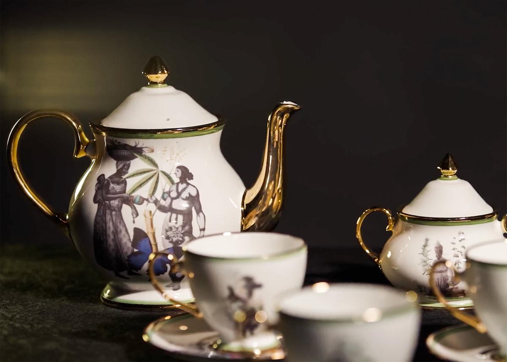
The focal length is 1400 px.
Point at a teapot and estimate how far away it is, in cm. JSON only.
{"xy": [157, 188], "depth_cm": 115.8}
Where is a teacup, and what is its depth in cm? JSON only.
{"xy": [240, 283], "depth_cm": 98.6}
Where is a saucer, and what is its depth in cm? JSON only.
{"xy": [199, 340], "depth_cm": 104.5}
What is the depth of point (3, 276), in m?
1.32
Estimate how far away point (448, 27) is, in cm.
157.4
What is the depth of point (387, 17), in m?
1.57
